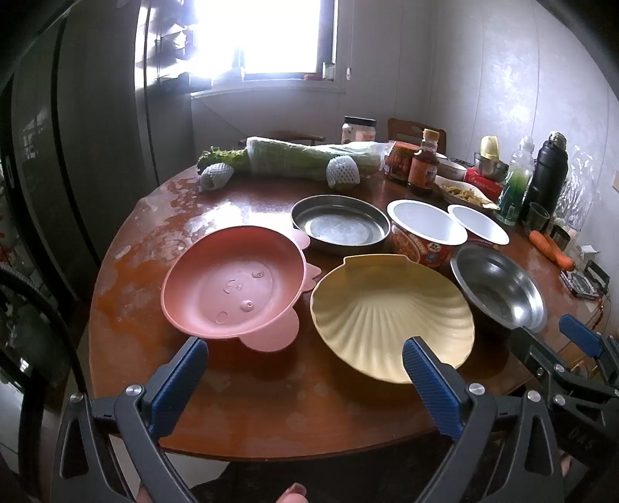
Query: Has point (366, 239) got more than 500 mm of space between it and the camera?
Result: Nope.
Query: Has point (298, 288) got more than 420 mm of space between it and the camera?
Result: Nope.
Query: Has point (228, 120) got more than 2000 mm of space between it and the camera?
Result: Nope.
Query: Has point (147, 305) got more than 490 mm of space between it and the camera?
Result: Nope.
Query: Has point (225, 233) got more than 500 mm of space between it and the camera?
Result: Nope.
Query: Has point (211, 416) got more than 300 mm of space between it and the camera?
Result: Nope.
